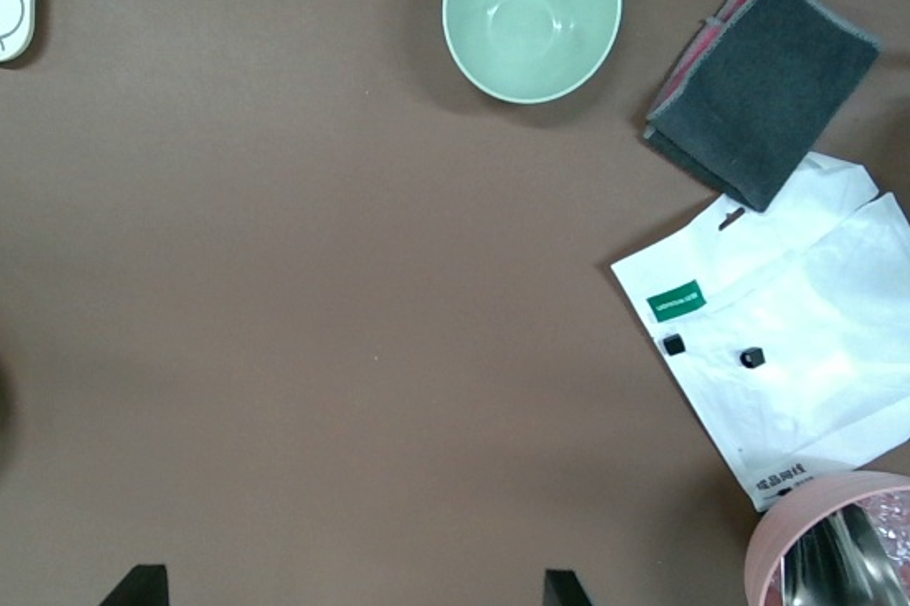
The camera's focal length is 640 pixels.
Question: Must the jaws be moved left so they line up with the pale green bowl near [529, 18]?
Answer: no

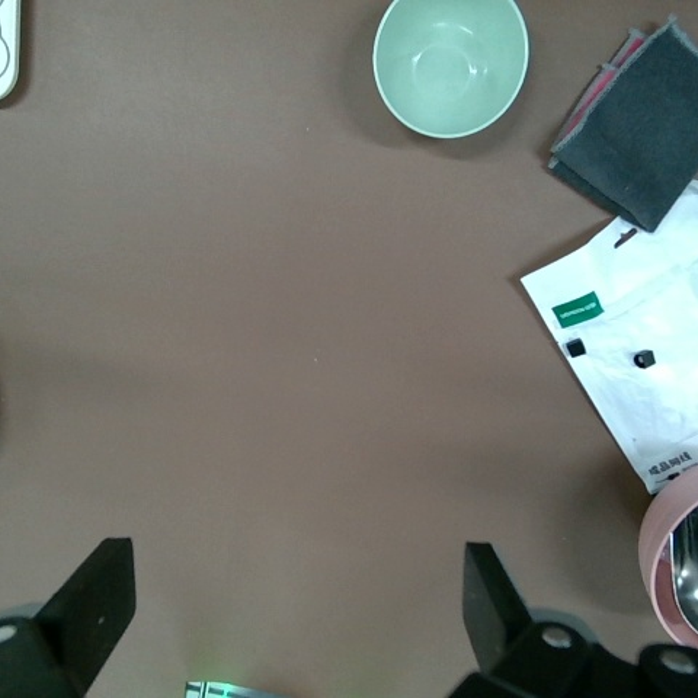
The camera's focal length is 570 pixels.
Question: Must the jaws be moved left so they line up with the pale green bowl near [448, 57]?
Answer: no

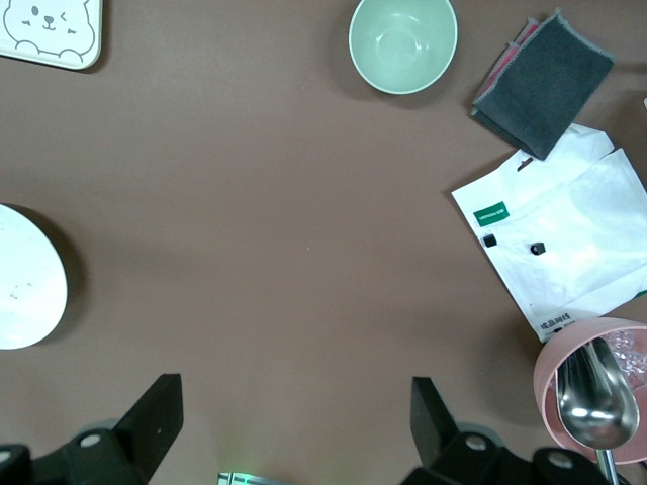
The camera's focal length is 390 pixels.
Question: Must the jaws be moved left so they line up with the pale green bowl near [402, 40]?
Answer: no

